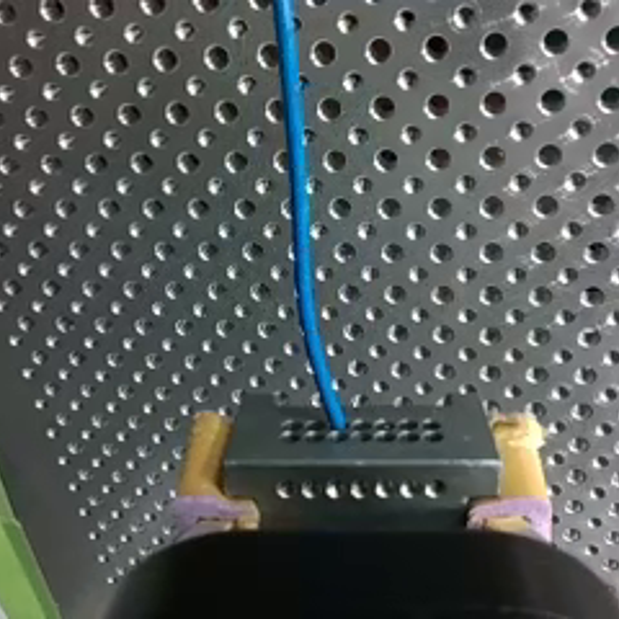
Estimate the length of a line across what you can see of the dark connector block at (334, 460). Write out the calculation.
True size ≈ 4.0 cm
Edges: (225, 458), (496, 463)
Apparent size = √((496 - 225)² + (463 - 458)²) = 271 px
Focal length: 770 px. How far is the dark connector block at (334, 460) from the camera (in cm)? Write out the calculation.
Depth = focal length · true size / apparent size = 770 · 4.0 / 271 = 11.4 cm
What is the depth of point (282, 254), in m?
0.328
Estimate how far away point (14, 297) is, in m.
0.367
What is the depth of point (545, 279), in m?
0.313
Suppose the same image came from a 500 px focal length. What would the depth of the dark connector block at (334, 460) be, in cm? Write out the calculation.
Depth = focal length · true size / apparent size = 500 · 4.0 / 271 = 7.4 cm
